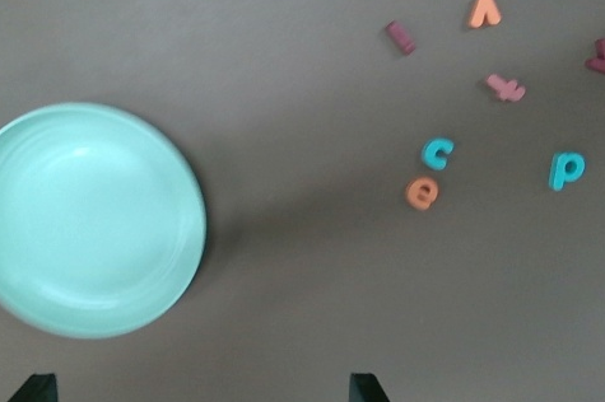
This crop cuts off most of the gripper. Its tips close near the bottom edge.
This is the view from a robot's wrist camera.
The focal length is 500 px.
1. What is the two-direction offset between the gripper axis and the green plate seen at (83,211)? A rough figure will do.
12 centimetres left, then 3 centimetres up
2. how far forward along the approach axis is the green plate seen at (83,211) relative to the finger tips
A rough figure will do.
25 centimetres
